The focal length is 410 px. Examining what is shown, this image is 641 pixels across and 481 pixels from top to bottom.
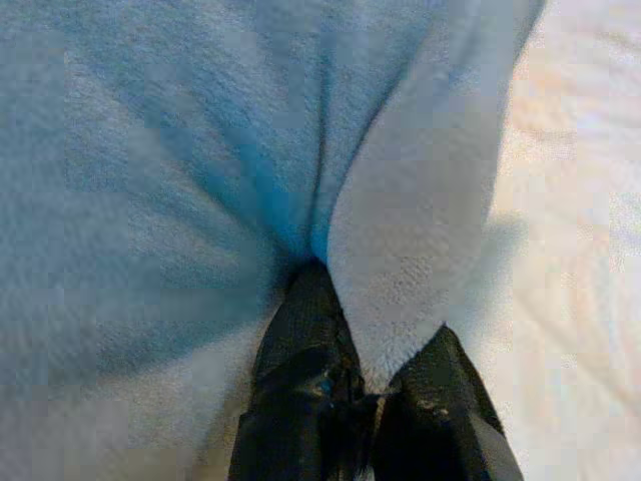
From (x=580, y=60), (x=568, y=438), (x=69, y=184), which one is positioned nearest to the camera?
(x=69, y=184)

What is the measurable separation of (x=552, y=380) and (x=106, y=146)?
0.858ft

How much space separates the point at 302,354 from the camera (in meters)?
0.062

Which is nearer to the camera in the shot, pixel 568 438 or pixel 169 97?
pixel 169 97

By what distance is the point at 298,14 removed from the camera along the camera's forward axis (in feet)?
0.228

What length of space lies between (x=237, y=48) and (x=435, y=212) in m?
0.043

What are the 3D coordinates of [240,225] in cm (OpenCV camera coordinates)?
(-1.5, -0.2, 7.7)

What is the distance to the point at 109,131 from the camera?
0.201 ft

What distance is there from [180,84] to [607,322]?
11.37 inches

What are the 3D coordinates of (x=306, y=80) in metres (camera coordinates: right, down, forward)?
(-0.002, -0.029, 0.075)

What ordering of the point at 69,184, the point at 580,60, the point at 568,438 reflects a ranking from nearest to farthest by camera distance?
the point at 69,184
the point at 568,438
the point at 580,60

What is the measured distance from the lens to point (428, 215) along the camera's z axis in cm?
6.8

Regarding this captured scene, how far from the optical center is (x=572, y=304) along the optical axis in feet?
0.878

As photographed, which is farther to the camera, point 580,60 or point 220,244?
point 580,60

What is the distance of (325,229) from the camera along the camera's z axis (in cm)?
7.9

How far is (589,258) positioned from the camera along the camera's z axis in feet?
0.956

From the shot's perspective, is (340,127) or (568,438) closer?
(340,127)

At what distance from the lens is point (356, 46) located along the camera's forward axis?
0.077 m

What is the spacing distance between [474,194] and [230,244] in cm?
4.5

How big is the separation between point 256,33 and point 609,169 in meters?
0.389

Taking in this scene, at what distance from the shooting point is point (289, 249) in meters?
0.083

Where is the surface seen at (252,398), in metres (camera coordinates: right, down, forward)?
(-0.010, 0.024, 0.061)

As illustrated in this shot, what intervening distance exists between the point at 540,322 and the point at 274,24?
263mm
